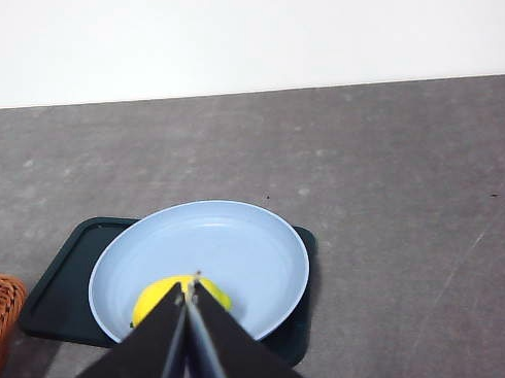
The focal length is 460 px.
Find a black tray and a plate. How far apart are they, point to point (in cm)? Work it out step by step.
Black tray: at (57, 313), depth: about 44.9 cm
Plate: at (242, 246), depth: about 46.4 cm
Difference in the image plane: about 19.1 cm
Depth difference = 46.4 - 44.9 = 1.5 cm
Distance = sqrt(difference in the image plane^2 + depth difference^2) = sqrt(19.1^2 + 1.5^2) = 19.2 cm
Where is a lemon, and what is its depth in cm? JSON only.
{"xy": [153, 290], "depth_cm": 37.2}
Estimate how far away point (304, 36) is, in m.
0.712
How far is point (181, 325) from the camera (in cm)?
10.8
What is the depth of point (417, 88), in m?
0.690
